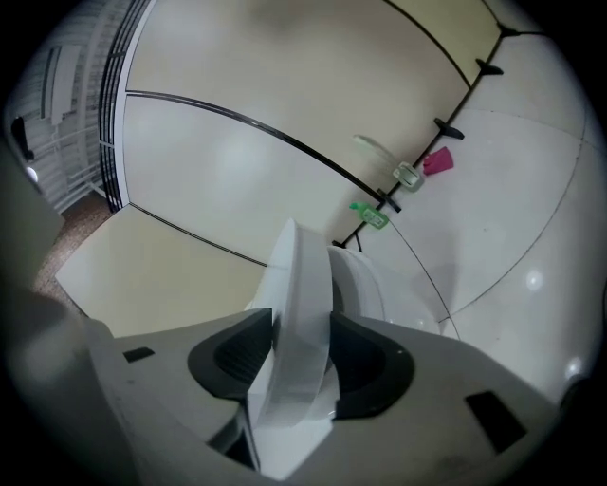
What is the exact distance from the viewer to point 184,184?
27.86 inches

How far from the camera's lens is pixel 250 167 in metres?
0.67

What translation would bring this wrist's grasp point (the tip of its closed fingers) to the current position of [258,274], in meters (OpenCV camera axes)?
(-0.311, 0.198, 0.958)

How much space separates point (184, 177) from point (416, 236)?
4.141 ft

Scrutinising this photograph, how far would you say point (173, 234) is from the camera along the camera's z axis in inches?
34.86

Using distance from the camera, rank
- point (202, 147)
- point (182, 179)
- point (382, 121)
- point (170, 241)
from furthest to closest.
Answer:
point (170, 241)
point (182, 179)
point (202, 147)
point (382, 121)

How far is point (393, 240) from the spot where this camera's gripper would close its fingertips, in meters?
0.71

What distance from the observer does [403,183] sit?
609 millimetres

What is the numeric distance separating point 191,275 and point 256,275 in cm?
45.9

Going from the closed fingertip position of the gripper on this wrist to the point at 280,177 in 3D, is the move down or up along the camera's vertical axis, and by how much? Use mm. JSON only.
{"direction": "up", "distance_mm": 389}

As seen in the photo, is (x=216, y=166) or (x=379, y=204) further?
(x=379, y=204)

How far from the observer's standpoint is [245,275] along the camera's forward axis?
1.00m

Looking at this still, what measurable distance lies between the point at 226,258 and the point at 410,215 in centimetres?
119.5

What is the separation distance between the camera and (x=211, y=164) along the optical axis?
0.65 metres

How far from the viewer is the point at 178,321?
1.892ft

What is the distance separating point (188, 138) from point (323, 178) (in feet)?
2.49

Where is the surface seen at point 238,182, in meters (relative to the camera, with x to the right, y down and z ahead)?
(-0.335, -0.324, 0.718)

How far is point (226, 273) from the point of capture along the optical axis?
0.93 metres

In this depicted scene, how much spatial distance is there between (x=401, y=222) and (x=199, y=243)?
4.353 ft

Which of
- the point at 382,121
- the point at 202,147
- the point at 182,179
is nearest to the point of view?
the point at 382,121

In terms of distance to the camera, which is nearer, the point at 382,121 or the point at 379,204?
the point at 382,121

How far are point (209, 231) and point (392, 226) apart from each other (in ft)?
3.83

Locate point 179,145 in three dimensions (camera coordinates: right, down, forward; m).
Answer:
(-0.658, -0.528, 0.557)

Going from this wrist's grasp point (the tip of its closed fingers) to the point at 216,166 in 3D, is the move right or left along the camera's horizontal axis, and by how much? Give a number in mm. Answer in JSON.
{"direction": "left", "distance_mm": 437}

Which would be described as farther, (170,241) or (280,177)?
(170,241)

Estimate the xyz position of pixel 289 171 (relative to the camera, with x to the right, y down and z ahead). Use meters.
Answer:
(-0.051, -0.357, 0.680)

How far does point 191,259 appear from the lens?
854 mm
